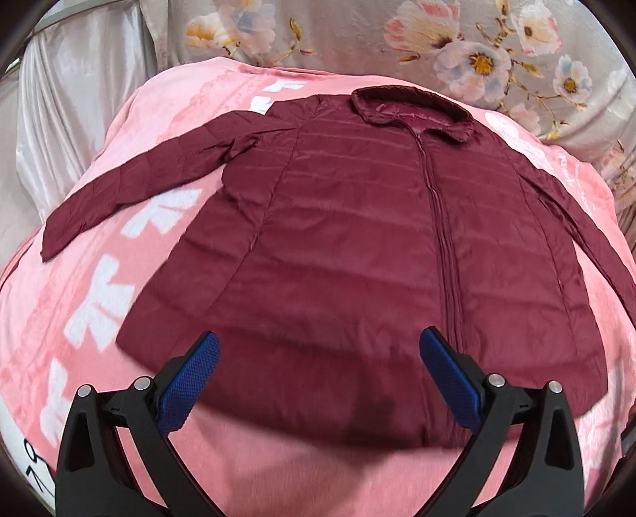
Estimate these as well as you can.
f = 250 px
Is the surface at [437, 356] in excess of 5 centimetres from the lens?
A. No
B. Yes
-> B.
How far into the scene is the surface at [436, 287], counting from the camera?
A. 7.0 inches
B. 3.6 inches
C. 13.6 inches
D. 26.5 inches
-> A.
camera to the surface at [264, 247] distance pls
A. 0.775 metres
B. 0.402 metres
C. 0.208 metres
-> C.
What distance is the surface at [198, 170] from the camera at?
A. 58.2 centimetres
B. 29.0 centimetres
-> B.
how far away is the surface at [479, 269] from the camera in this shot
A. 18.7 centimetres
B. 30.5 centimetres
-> A.
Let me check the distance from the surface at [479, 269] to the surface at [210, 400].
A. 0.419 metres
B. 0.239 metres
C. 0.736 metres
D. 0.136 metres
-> B.
